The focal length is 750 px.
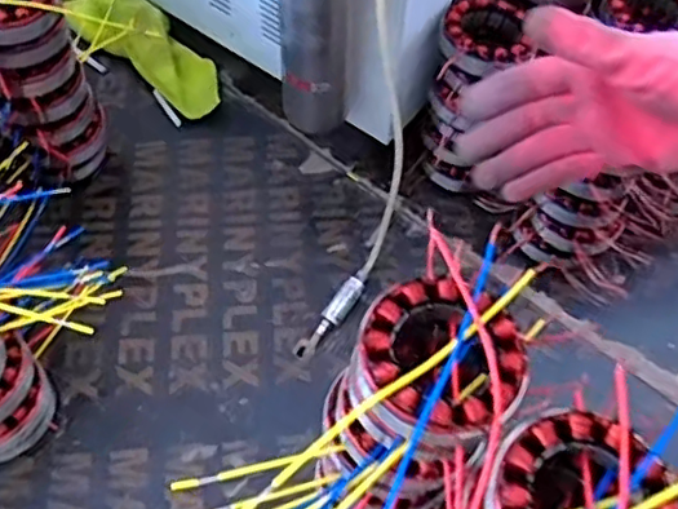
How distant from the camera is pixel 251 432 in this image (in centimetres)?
64.6

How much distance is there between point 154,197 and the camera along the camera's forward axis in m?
0.763

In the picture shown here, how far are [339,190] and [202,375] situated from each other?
0.765ft

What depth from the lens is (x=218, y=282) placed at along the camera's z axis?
2.355 ft

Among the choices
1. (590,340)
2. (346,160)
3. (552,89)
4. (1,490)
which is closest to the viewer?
(552,89)

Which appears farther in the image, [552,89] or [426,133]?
[426,133]

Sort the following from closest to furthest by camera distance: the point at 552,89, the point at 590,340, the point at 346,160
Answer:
the point at 552,89 < the point at 590,340 < the point at 346,160

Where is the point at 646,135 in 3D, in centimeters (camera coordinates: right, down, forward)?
(15.3, -6.0, 36.8)

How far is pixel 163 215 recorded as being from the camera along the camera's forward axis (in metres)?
0.752

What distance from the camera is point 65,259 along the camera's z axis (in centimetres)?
73.6

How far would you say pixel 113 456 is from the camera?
637 mm

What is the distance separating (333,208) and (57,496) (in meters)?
0.357

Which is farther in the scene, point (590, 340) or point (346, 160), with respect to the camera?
point (346, 160)

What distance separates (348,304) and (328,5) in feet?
0.866

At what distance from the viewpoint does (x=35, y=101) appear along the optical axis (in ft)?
2.135

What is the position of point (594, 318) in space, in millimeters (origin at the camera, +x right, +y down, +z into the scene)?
(240, 59, 699)

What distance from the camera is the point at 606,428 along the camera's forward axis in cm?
37.1

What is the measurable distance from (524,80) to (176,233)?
0.440m

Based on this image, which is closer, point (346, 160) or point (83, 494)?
point (83, 494)

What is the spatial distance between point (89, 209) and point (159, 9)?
0.248m

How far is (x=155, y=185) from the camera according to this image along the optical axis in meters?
0.770

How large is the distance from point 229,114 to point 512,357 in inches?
20.23

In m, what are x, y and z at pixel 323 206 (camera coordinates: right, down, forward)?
(-0.016, -0.050, 0.764)
